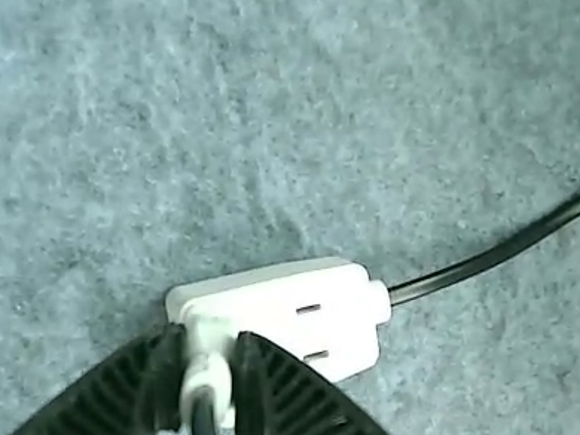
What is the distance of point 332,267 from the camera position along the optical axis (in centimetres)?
16.6

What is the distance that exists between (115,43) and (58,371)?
8.0 cm

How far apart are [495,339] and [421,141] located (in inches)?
2.58

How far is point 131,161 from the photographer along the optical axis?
0.533 feet

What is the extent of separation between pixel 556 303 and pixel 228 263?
11.0 cm

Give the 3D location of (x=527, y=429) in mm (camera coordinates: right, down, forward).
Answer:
(74, 67, 216)

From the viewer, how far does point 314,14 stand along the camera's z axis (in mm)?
179

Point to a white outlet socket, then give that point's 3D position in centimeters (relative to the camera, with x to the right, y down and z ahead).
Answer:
[281,315], at (-0.2, 2.3, 15.9)

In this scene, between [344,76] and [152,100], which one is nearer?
[152,100]

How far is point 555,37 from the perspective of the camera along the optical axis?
0.21 meters

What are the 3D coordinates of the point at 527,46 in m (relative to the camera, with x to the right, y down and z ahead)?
(0.070, -0.051, 0.206)

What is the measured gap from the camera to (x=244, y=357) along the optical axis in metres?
0.12

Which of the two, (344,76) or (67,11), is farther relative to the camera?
(344,76)

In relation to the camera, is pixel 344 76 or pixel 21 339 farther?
pixel 344 76

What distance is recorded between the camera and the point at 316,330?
0.16 metres

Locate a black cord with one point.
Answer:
[545, 227]

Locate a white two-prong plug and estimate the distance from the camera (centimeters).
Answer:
(204, 389), 11.6 centimeters

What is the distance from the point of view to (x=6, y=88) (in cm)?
15.0

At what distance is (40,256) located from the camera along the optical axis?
0.16 metres

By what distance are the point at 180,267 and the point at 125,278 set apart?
14 mm
